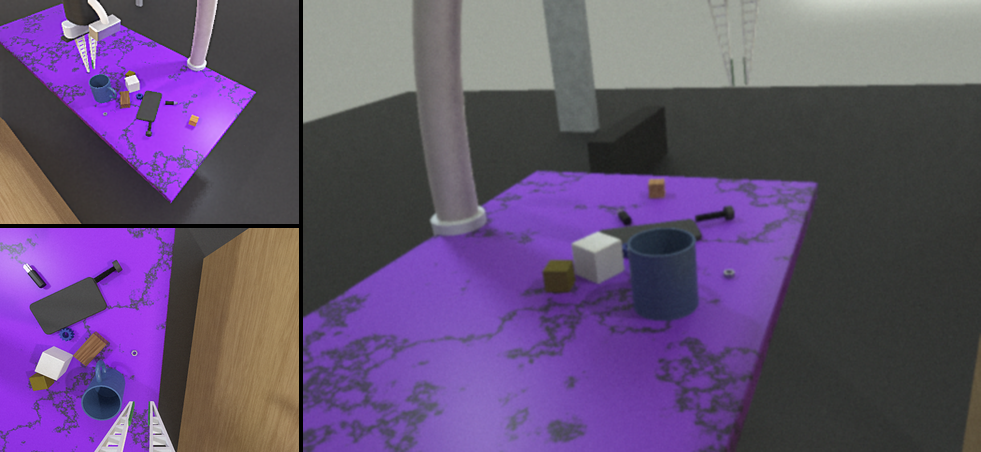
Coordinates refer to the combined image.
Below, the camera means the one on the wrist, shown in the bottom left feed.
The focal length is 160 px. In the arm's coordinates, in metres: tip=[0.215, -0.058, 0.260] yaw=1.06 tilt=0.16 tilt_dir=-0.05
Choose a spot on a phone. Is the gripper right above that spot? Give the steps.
Phone: at (68, 306)
Going straight down, the gripper lands at: (140, 341)
Error right in the picture ≈ -0.153 m
Error up in the picture ≈ 0.084 m
Picture right, in the arm's axes = (cos(yaw), sin(yaw)) = (cos(1.06), sin(1.06)) = (0.489, 0.872)
Picture up, in the arm's axes = (-sin(yaw), cos(yaw)) = (-0.872, 0.489)
Move = error right · picture right + error up · picture up = -0.153 · (0.489, 0.872) + 0.084 · (-0.872, 0.489) = (-0.148, -0.092) m
Goal = tip + move = (0.215, -0.058) + (-0.148, -0.092) = (0.067, -0.150) m
Length of the move = √((-0.148)² + (-0.092)²) = 0.174 m
Lined up (within 0.02 m)? 0.174 ≥ 0.02, so no
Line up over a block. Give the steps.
Block: at (90, 348)
Going straight down, the gripper lands at: (140, 341)
Error right in the picture ≈ -0.110 m
Error up in the picture ≈ -0.007 m
Picture right, in the arm's axes = (cos(yaw), sin(yaw)) = (cos(1.06), sin(1.06)) = (0.489, 0.872)
Picture up, in the arm's axes = (-sin(yaw), cos(yaw)) = (-0.872, 0.489)
Move = error right · picture right + error up · picture up = -0.110 · (0.489, 0.872) + (-0.007) · (-0.872, 0.489) = (-0.048, -0.099) m
Goal = tip + move = (0.215, -0.058) + (-0.048, -0.099) = (0.167, -0.157) m
Length of the move = √((-0.048)² + (-0.099)²) = 0.110 m
Lined up before the move (within 0.02 m)? 0.110 ≥ 0.02, so no
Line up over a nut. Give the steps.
Nut: at (134, 354)
Going straight down, the gripper lands at: (140, 341)
Error right in the picture ≈ -0.016 m
Error up in the picture ≈ -0.031 m
Picture right, in the arm's axes = (cos(yaw), sin(yaw)) = (cos(1.06), sin(1.06)) = (0.489, 0.872)
Picture up, in the arm's axes = (-sin(yaw), cos(yaw)) = (-0.872, 0.489)
Move = error right · picture right + error up · picture up = -0.016 · (0.489, 0.872) + (-0.031) · (-0.872, 0.489) = (0.019, -0.029) m
Goal = tip + move = (0.215, -0.058) + (0.019, -0.029) = (0.234, -0.087) m
Length of the move = √(0.019² + (-0.029)²) = 0.035 m
Lined up before the move (within 0.02 m)? 0.035 ≥ 0.02, so no
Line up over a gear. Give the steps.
Gear: at (64, 336)
Going straight down, the gripper lands at: (140, 341)
Error right in the picture ≈ -0.171 m
Error up in the picture ≈ 0.018 m
Picture right, in the arm's axes = (cos(yaw), sin(yaw)) = (cos(1.06), sin(1.06)) = (0.489, 0.872)
Picture up, in the arm's axes = (-sin(yaw), cos(yaw)) = (-0.872, 0.489)
Move = error right · picture right + error up · picture up = -0.171 · (0.489, 0.872) + 0.018 · (-0.872, 0.489) = (-0.099, -0.140) m
Goal = tip + move = (0.215, -0.058) + (-0.099, -0.140) = (0.116, -0.198) m
Length of the move = √((-0.099)² + (-0.140)²) = 0.171 m
Lined up before the move (within 0.02 m)? 0.171 ≥ 0.02, so no
